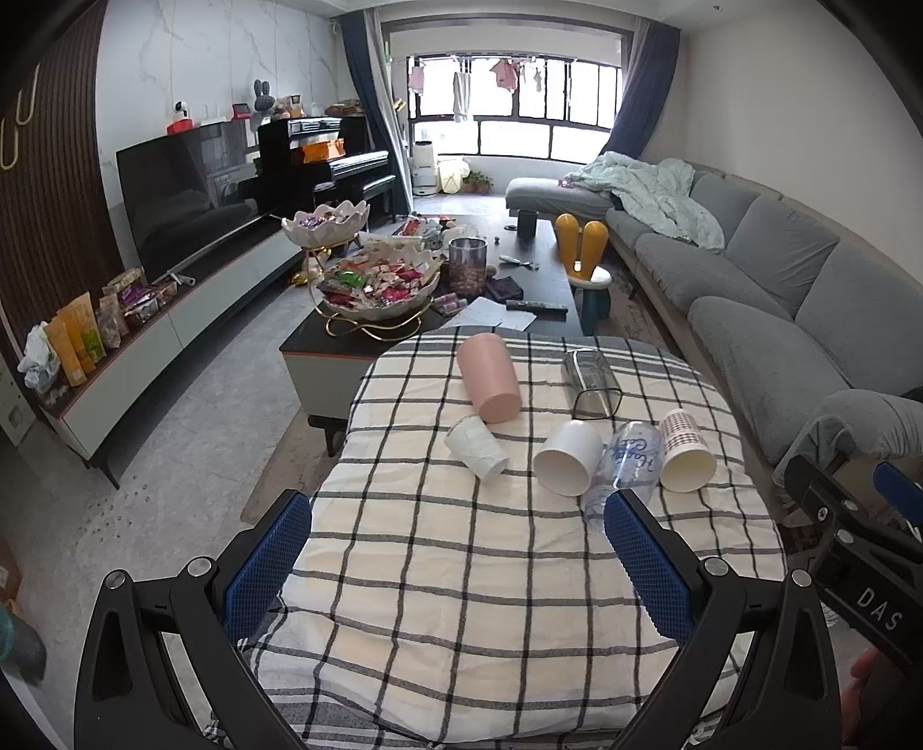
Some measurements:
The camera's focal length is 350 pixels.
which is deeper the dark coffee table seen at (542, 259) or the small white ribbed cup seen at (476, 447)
The dark coffee table.
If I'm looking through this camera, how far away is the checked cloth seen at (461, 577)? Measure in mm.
306 mm.
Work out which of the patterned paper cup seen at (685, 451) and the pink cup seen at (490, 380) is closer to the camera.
The patterned paper cup.
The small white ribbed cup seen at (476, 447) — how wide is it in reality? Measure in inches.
1.8 in.
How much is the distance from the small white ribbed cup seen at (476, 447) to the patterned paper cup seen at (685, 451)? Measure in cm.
23.7 cm.
